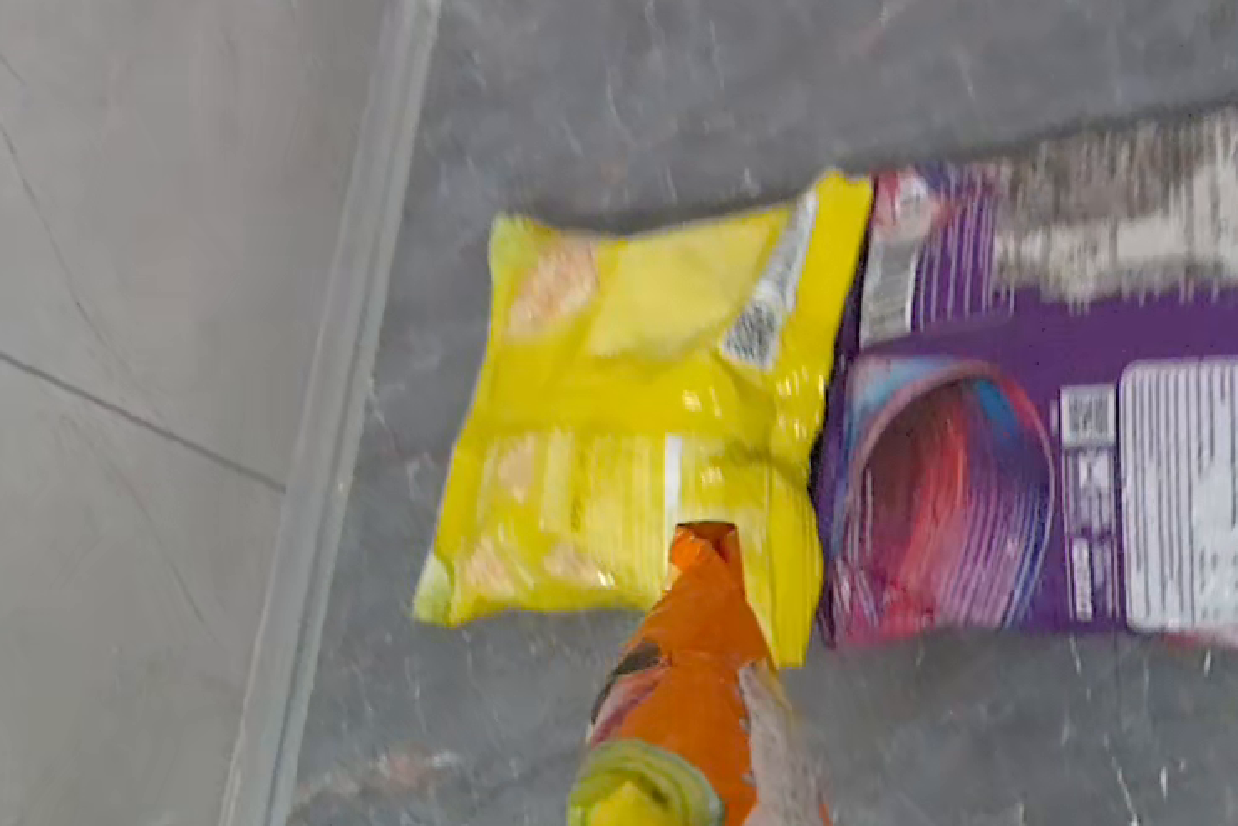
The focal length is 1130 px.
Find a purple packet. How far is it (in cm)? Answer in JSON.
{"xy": [1146, 407], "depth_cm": 25.6}
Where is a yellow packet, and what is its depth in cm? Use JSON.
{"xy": [665, 344], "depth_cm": 30.7}
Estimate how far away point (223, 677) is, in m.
0.468
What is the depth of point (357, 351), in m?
0.470
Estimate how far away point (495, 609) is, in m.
0.350
